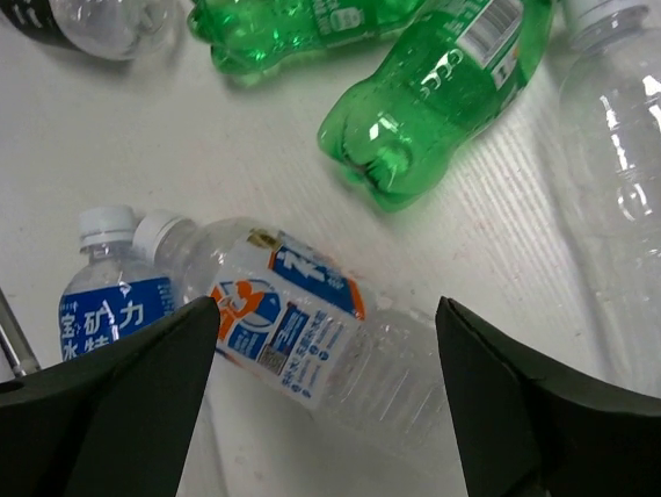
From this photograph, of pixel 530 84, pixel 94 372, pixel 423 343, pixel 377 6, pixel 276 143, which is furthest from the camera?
pixel 276 143

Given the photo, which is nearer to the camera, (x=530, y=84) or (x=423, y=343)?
(x=423, y=343)

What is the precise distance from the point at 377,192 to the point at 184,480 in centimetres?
22.5

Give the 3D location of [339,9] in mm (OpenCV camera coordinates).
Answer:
(4, -113, 217)

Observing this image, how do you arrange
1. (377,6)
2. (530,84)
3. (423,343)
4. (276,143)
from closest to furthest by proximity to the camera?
(423,343)
(377,6)
(530,84)
(276,143)

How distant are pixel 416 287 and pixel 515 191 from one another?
0.247 ft

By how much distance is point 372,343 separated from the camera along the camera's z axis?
0.202 metres

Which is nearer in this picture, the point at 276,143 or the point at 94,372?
the point at 94,372

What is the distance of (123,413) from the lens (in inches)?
3.45

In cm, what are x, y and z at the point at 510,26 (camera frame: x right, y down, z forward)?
(7.7, -9.5, 19.3)

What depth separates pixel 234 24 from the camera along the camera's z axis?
9.10 inches

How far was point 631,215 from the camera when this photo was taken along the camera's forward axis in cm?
23.0

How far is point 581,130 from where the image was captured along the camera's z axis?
0.763 ft

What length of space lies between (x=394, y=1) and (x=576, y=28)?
3.78 inches

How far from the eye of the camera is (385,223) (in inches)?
10.23

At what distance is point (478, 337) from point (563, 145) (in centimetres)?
17.6

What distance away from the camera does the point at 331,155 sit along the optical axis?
217 millimetres

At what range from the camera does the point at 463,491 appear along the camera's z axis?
9.93 inches

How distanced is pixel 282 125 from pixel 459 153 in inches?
4.12

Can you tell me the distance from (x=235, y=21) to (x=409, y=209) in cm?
13.3

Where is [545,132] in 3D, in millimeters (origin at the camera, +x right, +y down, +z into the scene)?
(116, -62, 240)

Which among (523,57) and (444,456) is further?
(444,456)

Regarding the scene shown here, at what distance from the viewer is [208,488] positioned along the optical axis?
0.945 feet
